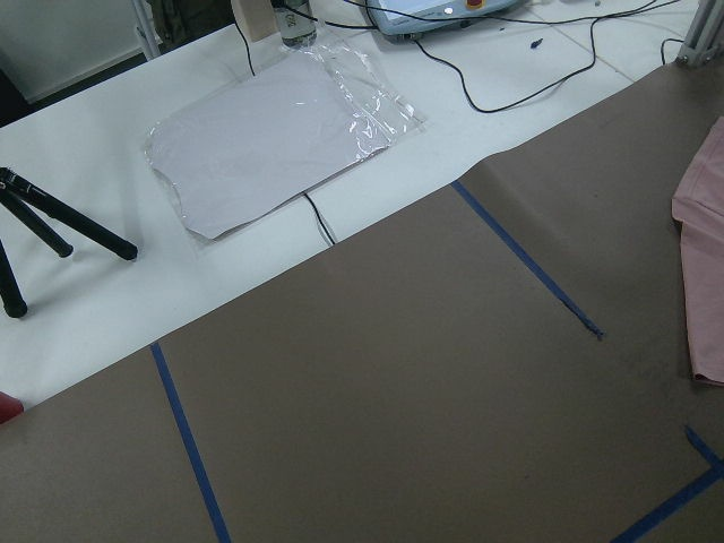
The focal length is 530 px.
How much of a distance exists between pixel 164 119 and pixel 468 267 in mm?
651

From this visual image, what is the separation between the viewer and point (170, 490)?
1.646 ft

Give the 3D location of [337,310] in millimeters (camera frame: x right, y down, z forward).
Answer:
(-27, 40, 581)

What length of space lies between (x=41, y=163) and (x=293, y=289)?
62.1 centimetres

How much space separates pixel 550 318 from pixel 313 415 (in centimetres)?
26.1

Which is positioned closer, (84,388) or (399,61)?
(84,388)

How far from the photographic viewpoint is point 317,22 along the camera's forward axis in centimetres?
104.5

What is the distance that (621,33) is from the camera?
926mm

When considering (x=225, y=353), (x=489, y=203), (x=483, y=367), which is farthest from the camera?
(x=489, y=203)

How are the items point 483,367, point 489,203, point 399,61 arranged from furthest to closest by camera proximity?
point 399,61
point 489,203
point 483,367

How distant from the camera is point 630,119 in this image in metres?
0.67

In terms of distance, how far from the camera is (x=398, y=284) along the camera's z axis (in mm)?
588

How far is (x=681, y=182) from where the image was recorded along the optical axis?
0.61 m

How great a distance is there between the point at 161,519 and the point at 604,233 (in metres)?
0.54

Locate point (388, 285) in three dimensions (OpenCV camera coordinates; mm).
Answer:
(29, 12, 588)

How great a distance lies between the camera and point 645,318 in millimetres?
530

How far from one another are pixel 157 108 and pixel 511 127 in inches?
24.87

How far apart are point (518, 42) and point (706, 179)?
1.550 feet

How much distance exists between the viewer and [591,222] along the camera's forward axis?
0.60 m

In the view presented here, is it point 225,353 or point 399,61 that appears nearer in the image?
point 225,353

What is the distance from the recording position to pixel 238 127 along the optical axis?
0.90 metres

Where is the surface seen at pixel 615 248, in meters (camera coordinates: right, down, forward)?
(0.278, -0.029, 0.576)

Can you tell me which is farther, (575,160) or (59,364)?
(59,364)
